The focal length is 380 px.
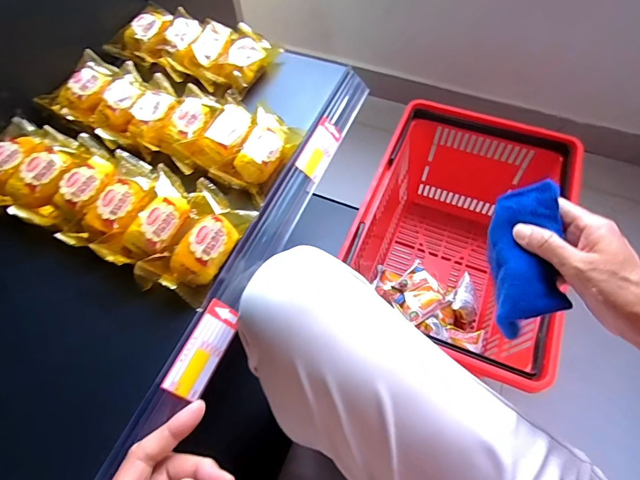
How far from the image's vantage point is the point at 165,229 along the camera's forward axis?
0.401m

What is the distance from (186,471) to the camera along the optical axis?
0.270 m

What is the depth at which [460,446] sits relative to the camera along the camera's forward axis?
326mm

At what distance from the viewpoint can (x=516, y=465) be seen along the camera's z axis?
332mm

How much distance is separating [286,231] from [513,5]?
37.01 inches

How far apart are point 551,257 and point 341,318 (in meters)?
0.191

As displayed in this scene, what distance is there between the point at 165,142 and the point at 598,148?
106.1 centimetres

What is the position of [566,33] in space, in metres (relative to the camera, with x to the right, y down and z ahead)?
(0.597, -0.499, 0.930)

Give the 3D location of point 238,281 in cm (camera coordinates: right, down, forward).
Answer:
(-9.0, 4.7, 42.5)

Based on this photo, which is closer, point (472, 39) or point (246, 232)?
point (246, 232)

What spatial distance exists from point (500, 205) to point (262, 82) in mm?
393

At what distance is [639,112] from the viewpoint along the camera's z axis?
931mm

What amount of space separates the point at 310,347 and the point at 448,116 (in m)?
0.614

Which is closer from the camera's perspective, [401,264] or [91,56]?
[91,56]

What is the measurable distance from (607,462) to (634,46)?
0.858m

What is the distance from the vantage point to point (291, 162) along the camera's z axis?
18.77 inches

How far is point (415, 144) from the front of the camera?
0.824m

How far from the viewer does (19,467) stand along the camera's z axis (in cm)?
45.0

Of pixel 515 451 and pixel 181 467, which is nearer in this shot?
pixel 181 467

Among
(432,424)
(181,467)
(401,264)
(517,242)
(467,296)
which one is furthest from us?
(401,264)

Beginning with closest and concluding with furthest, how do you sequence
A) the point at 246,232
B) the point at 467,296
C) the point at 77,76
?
the point at 246,232 → the point at 77,76 → the point at 467,296

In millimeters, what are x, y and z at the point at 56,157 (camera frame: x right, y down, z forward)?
(-307, -96, 448)

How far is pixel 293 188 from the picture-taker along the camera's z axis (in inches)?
18.87
